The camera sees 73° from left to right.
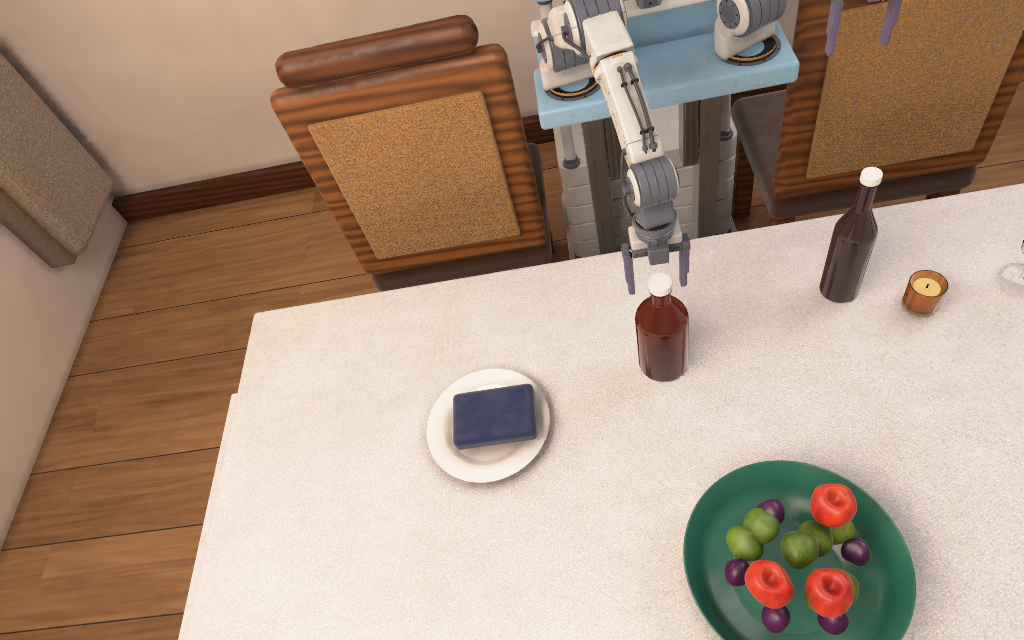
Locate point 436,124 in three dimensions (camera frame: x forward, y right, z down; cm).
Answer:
(163.5, -17.7, -45.9)

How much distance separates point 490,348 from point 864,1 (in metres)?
1.091

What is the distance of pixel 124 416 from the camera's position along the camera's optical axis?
2.633m

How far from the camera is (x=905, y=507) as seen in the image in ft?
3.917

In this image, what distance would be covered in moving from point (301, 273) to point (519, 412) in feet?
5.894

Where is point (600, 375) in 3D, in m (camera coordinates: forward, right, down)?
(1.463, 0.186, 0.116)

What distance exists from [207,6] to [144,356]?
1.366 metres

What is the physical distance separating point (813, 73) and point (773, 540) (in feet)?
3.510

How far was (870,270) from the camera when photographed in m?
1.484

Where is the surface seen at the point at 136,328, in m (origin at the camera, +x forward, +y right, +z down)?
(2.898, -1.561, 0.035)

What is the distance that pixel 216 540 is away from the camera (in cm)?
141.2

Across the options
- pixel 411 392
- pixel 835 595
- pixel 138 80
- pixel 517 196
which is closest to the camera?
pixel 835 595

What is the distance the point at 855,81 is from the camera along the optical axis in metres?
1.624

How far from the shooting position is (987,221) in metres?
1.499

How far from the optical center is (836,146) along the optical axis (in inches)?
70.00

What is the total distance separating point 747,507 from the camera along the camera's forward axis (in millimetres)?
1222

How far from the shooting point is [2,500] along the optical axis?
2.430 meters

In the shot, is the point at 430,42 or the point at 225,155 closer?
the point at 430,42

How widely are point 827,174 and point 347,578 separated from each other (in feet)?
5.056

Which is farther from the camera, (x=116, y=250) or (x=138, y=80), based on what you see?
(x=116, y=250)

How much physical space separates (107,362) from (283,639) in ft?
6.597

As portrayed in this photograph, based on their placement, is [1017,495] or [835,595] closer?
[835,595]

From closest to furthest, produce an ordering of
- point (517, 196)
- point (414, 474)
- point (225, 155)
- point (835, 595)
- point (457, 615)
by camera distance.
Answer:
1. point (835, 595)
2. point (457, 615)
3. point (414, 474)
4. point (517, 196)
5. point (225, 155)
